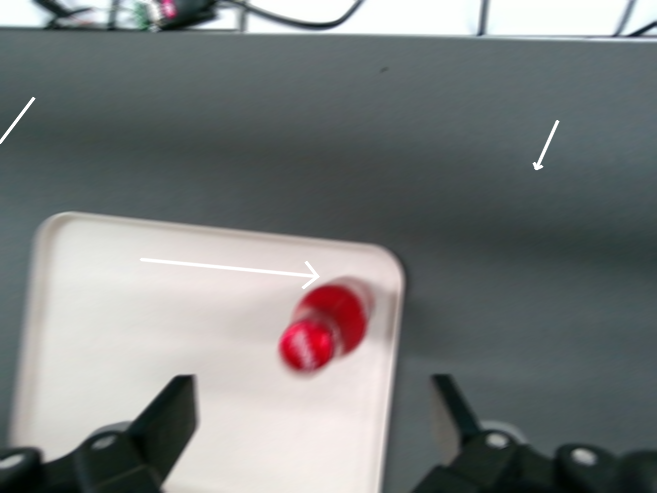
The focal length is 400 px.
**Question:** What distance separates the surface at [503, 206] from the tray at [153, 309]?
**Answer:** ~35.5 centimetres.

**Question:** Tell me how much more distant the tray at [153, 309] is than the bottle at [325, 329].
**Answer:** ~13.8 centimetres.

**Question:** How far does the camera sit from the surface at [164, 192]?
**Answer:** ~39.9 centimetres.

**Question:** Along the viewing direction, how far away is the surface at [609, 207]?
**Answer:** ~35.2 centimetres.

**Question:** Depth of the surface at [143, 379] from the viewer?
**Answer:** ~40.0 centimetres.

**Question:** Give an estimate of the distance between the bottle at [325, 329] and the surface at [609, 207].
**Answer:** ~28.3 centimetres.

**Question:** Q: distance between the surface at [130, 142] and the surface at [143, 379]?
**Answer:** ~24.3 centimetres.

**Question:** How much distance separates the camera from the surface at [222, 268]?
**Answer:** ~39.1 centimetres.

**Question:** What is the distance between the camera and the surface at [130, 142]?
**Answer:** ~40.4 centimetres.

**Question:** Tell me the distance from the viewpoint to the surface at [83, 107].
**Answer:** ~41.0 centimetres.

